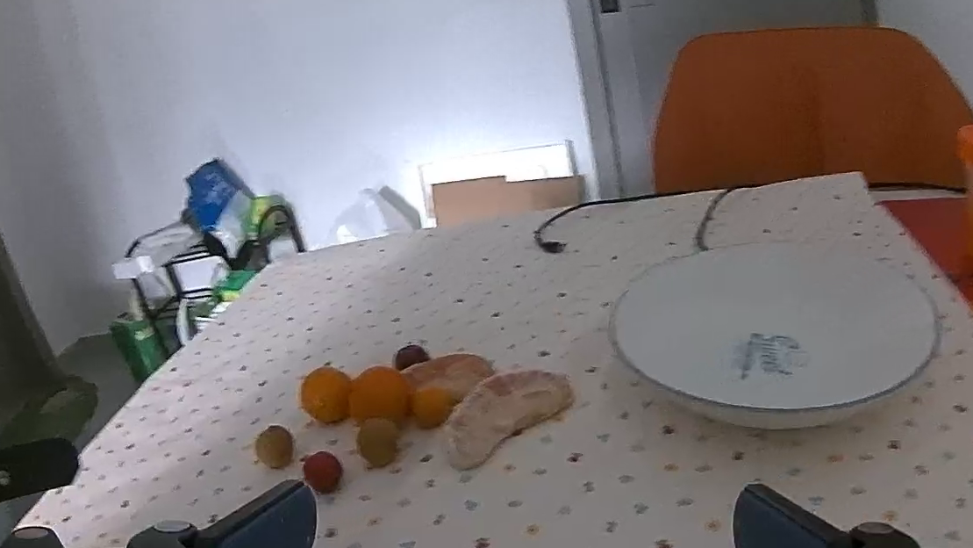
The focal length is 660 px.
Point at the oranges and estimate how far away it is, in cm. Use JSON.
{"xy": [363, 394], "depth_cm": 40.5}
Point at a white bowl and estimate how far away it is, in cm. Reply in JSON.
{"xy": [774, 334], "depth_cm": 42.2}
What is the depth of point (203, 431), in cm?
45.8
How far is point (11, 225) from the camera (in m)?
2.185
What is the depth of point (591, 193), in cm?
193.5
